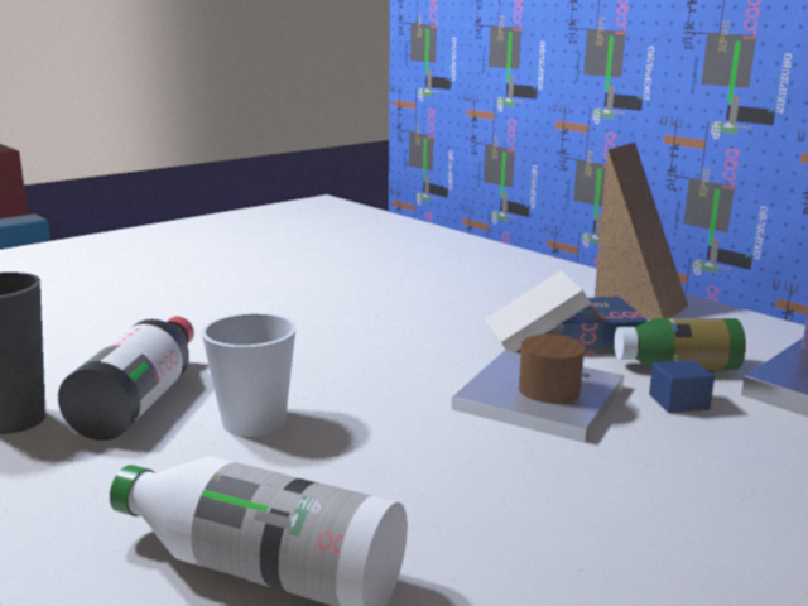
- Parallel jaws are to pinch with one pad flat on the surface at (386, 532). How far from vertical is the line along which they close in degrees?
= 90
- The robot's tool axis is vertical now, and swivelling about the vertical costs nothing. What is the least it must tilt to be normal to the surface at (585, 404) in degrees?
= 0
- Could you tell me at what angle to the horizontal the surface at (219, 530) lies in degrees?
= 68
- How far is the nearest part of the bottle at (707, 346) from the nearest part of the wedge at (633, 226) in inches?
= 3.7
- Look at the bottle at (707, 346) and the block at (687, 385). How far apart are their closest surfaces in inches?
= 1.2
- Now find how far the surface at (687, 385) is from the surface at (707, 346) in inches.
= 3.2
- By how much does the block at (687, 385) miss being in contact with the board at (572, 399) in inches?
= 0.9
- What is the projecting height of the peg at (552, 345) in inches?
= 1.6
